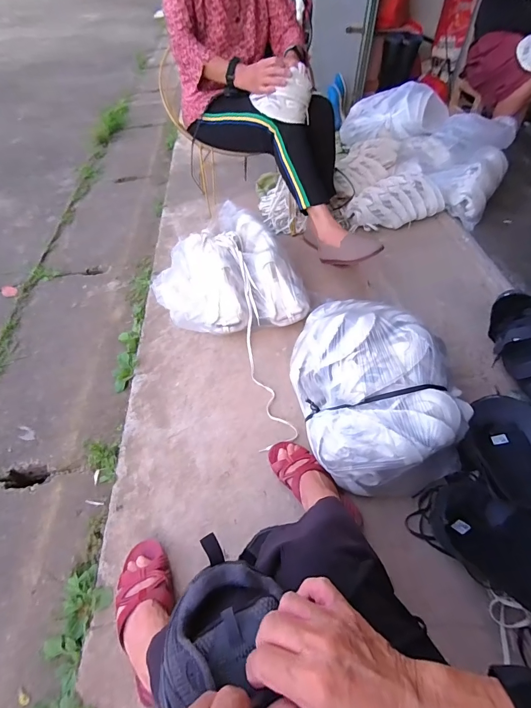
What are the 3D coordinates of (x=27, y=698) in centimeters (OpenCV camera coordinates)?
(-39.1, 56.7, 59.3)

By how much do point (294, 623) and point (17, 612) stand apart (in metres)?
0.70

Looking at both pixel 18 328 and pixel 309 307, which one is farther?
pixel 18 328

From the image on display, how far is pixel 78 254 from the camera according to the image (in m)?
1.38

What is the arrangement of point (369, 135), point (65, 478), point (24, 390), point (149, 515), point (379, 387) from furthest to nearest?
point (369, 135) > point (24, 390) > point (65, 478) > point (149, 515) > point (379, 387)

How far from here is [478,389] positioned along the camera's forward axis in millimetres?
866

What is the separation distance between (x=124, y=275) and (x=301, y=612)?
1260 millimetres

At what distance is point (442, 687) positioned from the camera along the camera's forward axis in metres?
0.23

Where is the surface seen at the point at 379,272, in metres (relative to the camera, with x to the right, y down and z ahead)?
(0.368, -0.261, 1.159)

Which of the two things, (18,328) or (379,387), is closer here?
(379,387)

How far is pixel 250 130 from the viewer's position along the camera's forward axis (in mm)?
1101

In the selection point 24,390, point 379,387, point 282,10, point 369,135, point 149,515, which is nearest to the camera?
point 379,387

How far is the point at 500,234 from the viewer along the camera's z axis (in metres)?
1.26

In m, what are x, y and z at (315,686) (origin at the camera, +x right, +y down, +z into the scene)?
(0.032, 0.210, 0.228)

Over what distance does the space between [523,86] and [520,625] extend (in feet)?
5.42

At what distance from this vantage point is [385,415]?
63.6 cm

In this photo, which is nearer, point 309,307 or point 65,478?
point 65,478

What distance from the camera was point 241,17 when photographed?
1.10m

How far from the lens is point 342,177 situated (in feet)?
4.56

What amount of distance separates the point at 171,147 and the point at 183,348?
148.5cm

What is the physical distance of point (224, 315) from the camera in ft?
3.23

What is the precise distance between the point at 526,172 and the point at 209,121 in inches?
49.03

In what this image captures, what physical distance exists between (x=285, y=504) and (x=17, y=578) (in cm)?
54.4
